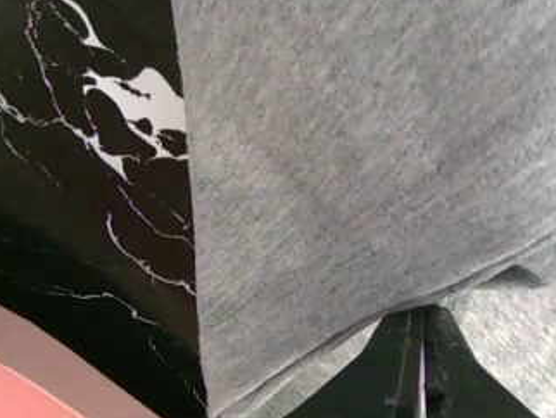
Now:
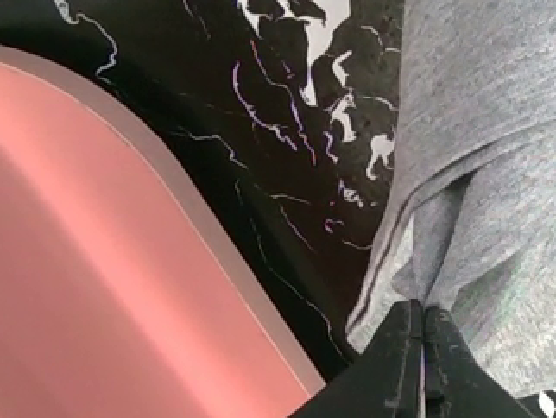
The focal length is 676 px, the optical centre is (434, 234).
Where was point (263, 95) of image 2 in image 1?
[155, 248]
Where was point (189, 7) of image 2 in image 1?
[18, 152]
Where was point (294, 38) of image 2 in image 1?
[178, 184]
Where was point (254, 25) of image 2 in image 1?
[118, 168]
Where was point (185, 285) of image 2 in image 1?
out of view
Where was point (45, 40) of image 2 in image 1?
out of view
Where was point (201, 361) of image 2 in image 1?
out of view
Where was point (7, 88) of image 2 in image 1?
out of view
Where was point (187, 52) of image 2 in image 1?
[35, 205]
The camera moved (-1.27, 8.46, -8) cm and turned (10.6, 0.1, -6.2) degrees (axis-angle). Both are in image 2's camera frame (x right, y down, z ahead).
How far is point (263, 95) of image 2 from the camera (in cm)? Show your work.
Match in image 1: (155, 248)
Lens distortion: small
With the camera's turn undone = (155, 248) rotated by (-10.6, -0.1, 6.2) degrees = (142, 344)
Disparity in y = 344 - 95 = 249 px
Pixels from centre = 344 - 234 = 110 px
Depth = (focal length * move down - pixels from centre * move ahead) / disparity = (676 * 8.46 - 110 * (-8)) / 249 = (5718.96 - (-880)) / 249 = 6598.96 / 249 = 26.5 cm
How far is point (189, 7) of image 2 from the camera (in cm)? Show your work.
Match in image 1: (18, 152)
Lens distortion: small
With the camera's turn undone = (18, 152) rotated by (-10.6, -0.1, 6.2) degrees = (26, 233)
Disparity in y = 233 - 7 = 226 px
Pixels from centre = 233 - 234 = -1 px
Depth = (focal length * move down - pixels from centre * move ahead) / disparity = (676 * 8.46 - (-1) * (-8)) / 226 = (5718.96 - 8) / 226 = 5710.96 / 226 = 25.3 cm
